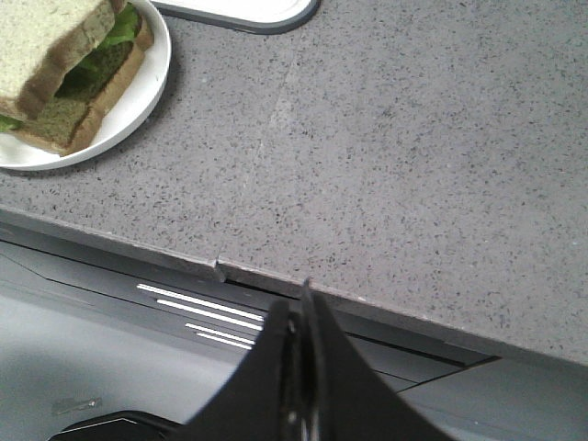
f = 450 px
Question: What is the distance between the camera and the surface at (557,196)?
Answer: 30.7 cm from the camera.

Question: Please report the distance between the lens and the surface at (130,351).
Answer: The surface at (130,351) sits about 118.8 cm away.

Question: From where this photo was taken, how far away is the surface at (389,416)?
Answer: The depth is 6.5 cm.

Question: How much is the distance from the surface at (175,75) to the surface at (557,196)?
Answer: Best guess: 29.2 cm.

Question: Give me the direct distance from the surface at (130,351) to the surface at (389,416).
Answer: Close to 125.1 cm.

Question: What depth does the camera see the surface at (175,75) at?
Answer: The camera is 36.1 cm from the surface at (175,75).

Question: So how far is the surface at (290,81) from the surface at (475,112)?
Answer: About 14.1 cm, straight-line.

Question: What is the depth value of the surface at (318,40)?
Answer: Around 37.3 cm.

